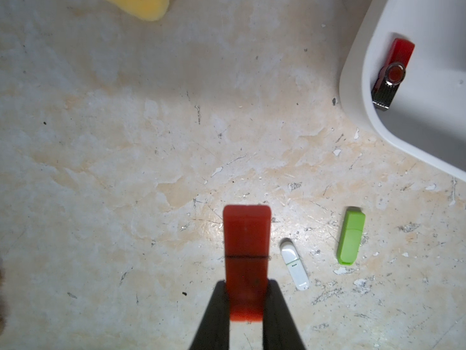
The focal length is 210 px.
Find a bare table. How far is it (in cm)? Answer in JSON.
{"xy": [118, 141], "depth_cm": 21.0}
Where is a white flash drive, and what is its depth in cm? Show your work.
Pixel: (294, 265)
Edges: (283, 240), (305, 289)
Size in pixels = √((305 − 283)² + (289 − 240)²) = 54 px
Real size ≈ 6.0 cm
Depth = focal length × real size ÷ size in pixels = 210 × 6.0 ÷ 54 = 23.3 cm
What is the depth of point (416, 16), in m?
0.192
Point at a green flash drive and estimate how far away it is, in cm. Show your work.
Pixel: (350, 236)
Edges: (344, 265), (357, 207)
Size in pixels = √((357 − 344)² + (265 − 207)²) = 59 px
Real size ≈ 6.1 cm
Depth = focal length × real size ÷ size in pixels = 210 × 6.1 ÷ 59 = 21.7 cm
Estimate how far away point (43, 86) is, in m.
0.198
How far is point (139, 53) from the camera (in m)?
0.194
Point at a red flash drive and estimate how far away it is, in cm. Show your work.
Pixel: (247, 238)
Edges: (247, 205), (247, 320)
Size in pixels = 320 − 205 = 115 px
Real size ≈ 4.1 cm
Depth = focal length × real size ÷ size in pixels = 210 × 4.1 ÷ 115 = 7.5 cm
